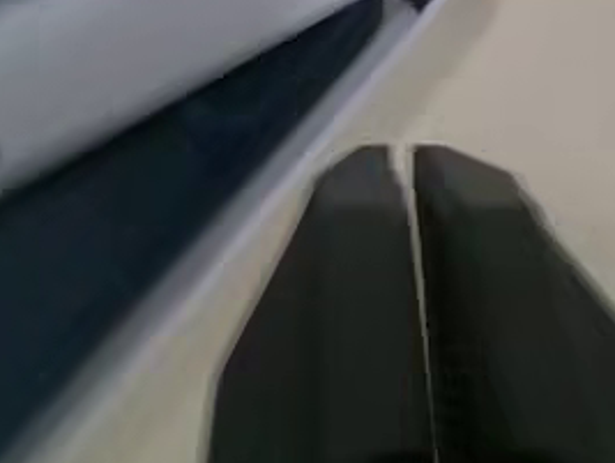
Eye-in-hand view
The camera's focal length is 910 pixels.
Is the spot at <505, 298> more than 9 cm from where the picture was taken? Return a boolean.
False
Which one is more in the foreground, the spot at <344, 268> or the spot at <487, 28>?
The spot at <344, 268>
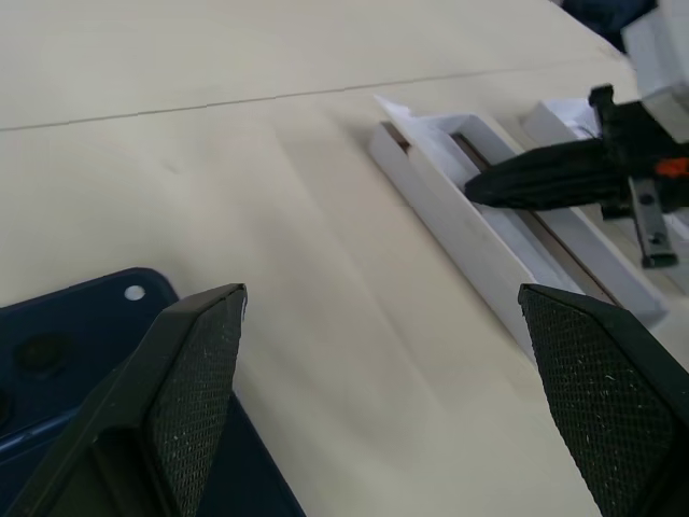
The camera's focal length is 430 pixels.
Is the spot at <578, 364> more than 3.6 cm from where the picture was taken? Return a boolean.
True
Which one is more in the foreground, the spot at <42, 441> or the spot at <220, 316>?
The spot at <220, 316>
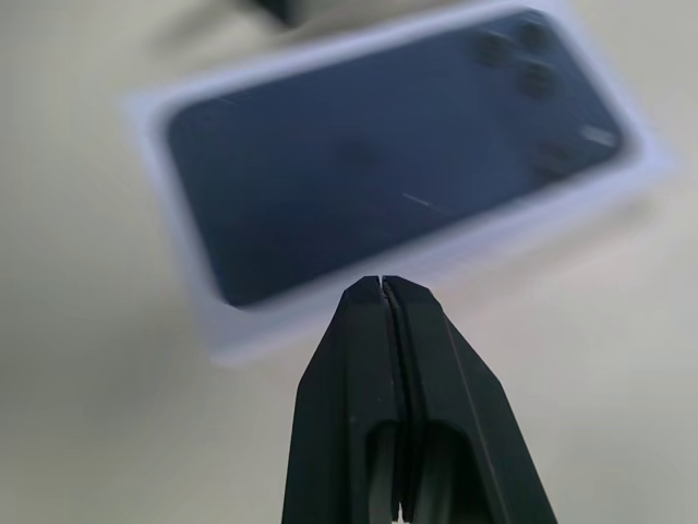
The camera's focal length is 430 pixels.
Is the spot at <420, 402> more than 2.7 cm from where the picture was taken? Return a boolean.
True
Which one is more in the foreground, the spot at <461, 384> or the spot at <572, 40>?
The spot at <461, 384>
